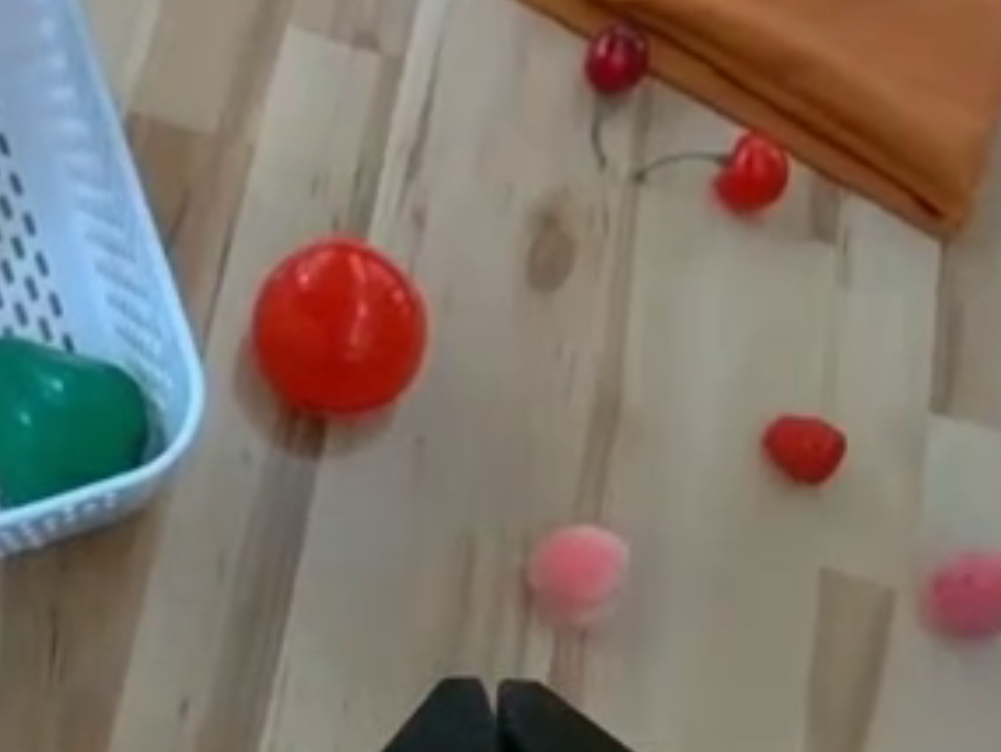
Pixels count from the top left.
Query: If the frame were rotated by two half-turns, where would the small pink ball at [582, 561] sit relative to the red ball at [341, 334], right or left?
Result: right
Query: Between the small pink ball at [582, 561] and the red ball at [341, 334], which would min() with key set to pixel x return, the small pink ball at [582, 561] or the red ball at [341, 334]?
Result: the red ball
